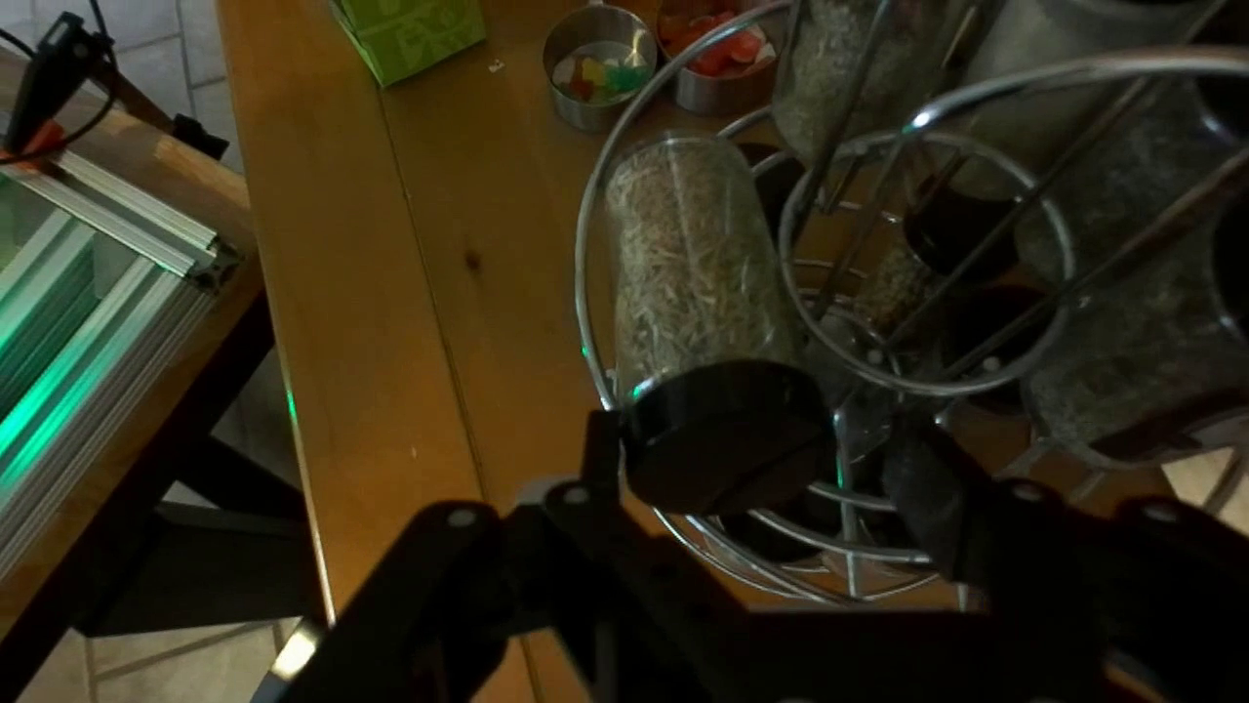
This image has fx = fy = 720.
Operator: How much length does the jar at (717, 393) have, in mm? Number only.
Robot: 94
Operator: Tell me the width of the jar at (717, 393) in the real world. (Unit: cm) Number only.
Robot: 4.0
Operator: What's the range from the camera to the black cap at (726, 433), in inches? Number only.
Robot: 5.5
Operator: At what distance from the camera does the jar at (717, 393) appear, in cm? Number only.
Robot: 13.8
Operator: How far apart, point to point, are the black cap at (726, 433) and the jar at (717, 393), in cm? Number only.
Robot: 0.8
